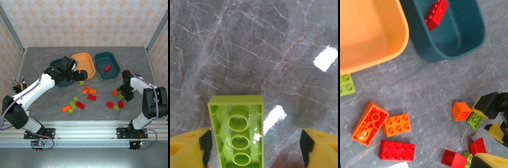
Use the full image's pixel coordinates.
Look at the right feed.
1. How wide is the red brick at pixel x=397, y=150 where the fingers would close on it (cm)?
3.2 cm
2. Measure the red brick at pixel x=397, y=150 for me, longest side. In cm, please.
6.6 cm
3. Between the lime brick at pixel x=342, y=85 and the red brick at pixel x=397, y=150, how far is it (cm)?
14.4 cm
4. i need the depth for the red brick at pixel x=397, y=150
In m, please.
0.289 m
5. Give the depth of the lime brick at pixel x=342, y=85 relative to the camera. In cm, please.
25.2 cm
